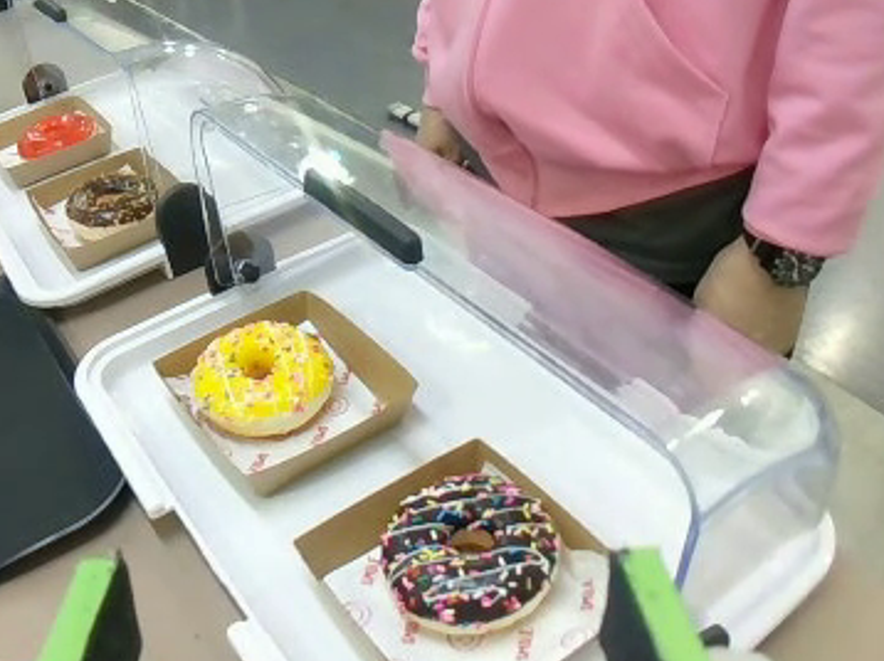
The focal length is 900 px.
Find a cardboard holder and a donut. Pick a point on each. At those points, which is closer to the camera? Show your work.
Cardboard holder: pixel (369, 363), depth ≈ 59.1 cm
Donut: pixel (467, 543), depth ≈ 44.7 cm
Depths: 44.7 < 59.1
Closer: donut
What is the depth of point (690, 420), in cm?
32.5
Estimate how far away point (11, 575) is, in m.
0.53
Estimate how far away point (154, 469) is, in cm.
55.7
